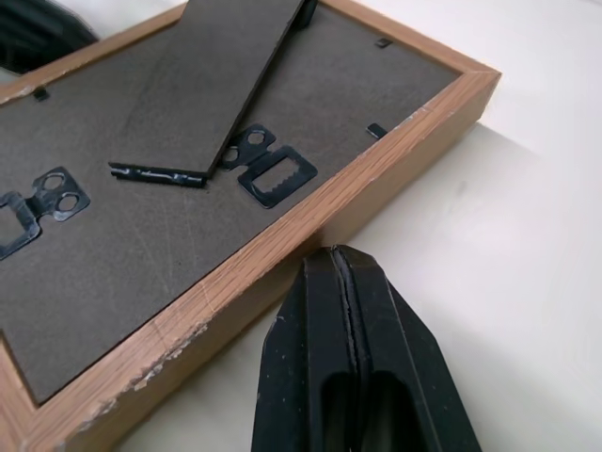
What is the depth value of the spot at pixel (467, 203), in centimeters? Its depth is about 12.7cm.
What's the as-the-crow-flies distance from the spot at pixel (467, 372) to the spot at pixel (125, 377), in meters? About 0.083m.
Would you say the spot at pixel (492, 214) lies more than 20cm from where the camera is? No.
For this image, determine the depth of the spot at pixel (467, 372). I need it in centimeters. Estimated at 9.7cm.
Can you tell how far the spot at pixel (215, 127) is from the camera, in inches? 4.6in.
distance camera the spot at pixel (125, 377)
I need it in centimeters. It's 7.2cm away.
